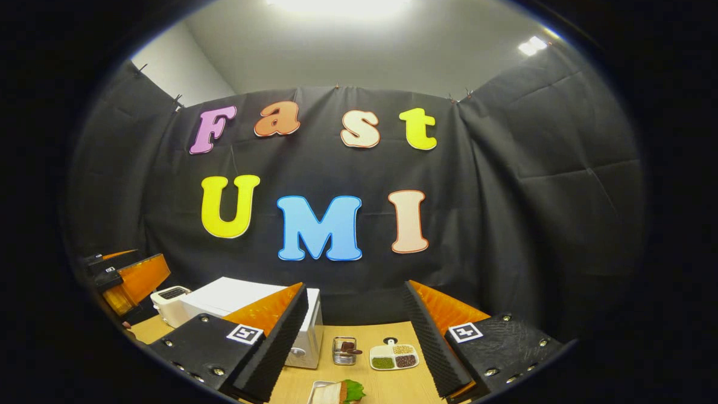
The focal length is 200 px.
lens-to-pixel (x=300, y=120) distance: 822 mm
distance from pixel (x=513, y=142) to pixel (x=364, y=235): 814 mm
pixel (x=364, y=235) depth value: 771 mm
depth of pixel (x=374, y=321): 690 mm
